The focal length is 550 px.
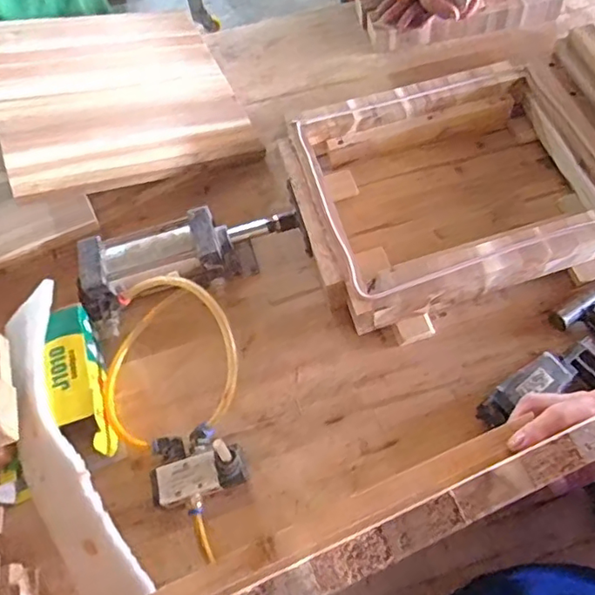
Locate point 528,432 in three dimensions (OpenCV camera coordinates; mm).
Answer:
(191, 111, 445)

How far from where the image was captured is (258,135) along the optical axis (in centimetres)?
90.7

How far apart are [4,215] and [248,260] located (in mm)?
340

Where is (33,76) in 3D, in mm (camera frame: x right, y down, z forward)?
(-410, -349, 894)

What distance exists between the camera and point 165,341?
75.7 cm

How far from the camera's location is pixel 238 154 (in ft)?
2.869

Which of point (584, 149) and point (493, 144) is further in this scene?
point (493, 144)

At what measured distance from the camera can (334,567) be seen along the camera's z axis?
28.5cm

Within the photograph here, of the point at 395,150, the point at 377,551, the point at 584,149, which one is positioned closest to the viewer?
the point at 377,551

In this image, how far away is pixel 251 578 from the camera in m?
0.434

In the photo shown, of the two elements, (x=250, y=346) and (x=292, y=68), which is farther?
(x=292, y=68)

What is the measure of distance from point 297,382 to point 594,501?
356mm

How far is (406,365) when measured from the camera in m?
0.695

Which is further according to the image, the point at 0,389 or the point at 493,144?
the point at 493,144

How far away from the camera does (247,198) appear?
88.0 cm

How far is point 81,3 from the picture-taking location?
1077mm

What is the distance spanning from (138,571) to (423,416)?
34.8cm

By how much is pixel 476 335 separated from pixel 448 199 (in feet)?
0.829

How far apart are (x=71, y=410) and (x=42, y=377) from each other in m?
0.050

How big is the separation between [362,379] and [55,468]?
0.353 meters

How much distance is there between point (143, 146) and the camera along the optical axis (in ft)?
2.772

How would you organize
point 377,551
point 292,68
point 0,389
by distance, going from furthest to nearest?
point 292,68, point 0,389, point 377,551

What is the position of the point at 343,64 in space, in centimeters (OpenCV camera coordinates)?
(8.6, -43.2, 99.6)
